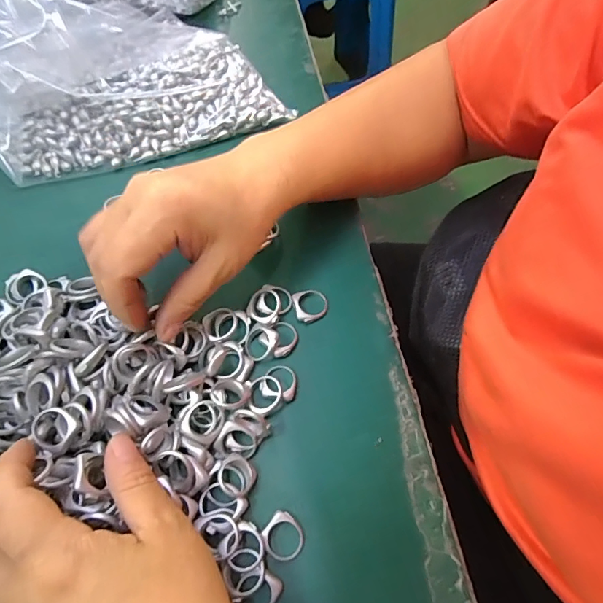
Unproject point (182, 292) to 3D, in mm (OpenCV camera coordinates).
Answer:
(-65, -5, 240)

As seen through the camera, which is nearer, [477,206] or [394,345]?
[394,345]

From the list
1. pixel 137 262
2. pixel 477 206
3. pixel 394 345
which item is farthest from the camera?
pixel 477 206

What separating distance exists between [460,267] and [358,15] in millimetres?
1182

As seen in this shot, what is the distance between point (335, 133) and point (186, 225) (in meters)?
0.11

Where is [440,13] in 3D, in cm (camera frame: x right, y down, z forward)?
(48.9, -101.0, 153.4)

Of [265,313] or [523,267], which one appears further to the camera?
[265,313]

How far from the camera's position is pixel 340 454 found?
24.5 centimetres

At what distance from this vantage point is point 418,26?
1530mm

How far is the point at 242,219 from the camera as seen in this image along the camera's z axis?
233 millimetres

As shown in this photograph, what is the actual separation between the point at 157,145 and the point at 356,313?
206 mm

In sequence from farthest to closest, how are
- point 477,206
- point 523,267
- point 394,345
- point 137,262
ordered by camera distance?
point 477,206
point 394,345
point 523,267
point 137,262

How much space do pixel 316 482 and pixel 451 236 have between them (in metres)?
0.23

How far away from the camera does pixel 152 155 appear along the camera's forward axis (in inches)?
13.54

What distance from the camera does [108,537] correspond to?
0.585ft

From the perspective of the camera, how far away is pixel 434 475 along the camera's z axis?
0.786 feet

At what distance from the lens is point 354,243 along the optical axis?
310 millimetres

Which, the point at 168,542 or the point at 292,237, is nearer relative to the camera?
the point at 168,542

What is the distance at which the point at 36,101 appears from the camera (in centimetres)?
34.9

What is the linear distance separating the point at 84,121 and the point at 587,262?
366 mm

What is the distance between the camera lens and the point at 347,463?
0.797 ft

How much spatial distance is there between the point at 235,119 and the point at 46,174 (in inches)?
5.95

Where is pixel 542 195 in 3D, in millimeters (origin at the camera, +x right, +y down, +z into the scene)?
(125, -55, 226)
